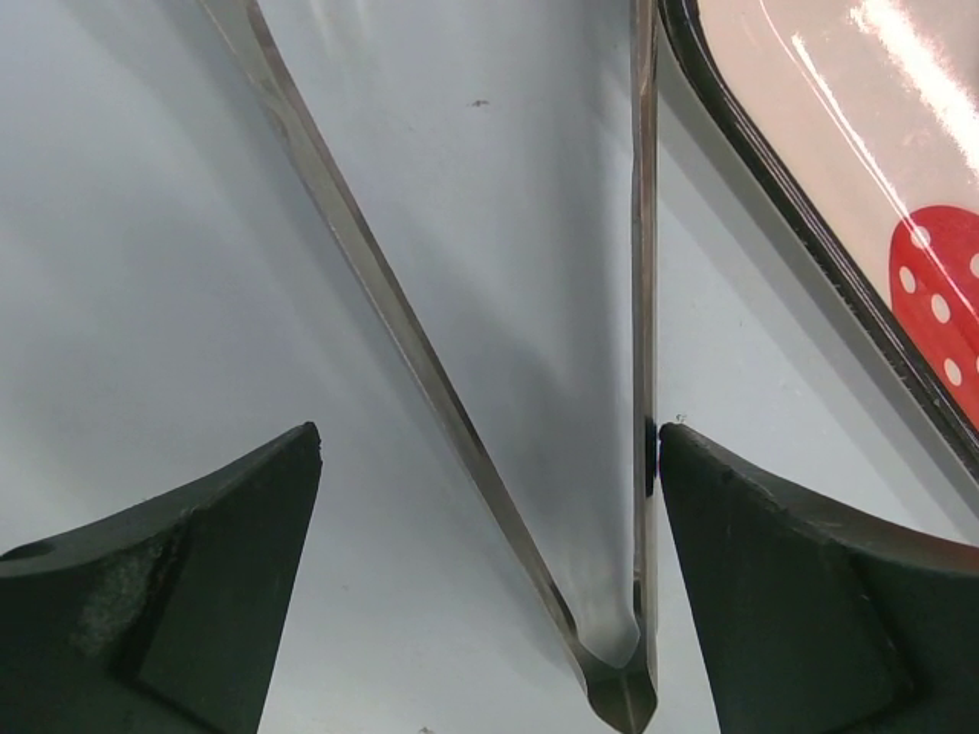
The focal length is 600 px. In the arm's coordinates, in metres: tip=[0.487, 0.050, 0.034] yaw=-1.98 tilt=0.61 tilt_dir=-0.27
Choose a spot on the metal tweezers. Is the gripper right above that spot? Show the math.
Metal tweezers: pixel (620, 691)
Spot straight below the gripper: (494, 418)
Error right in the picture ≈ 0.040 m
Error up in the picture ≈ -0.095 m
Picture right, in the arm's axes = (cos(yaw), sin(yaw)) = (cos(-1.98), sin(-1.98)) = (-0.398, -0.917)
Picture up, in the arm's axes = (-sin(yaw), cos(yaw)) = (0.917, -0.398)
Move = error right × picture right + error up × picture up = 0.040 × (-0.398, -0.917) + (-0.095) × (0.917, -0.398) = (-0.103, 0.001) m
Goal = tip + move = (0.487, 0.050) + (-0.103, 0.001) = (0.384, 0.051) m
Distance to move = √((-0.103)² + 0.001²) = 0.103 m
Lined up (within 0.02 m)? 0.103 ≥ 0.02, so no
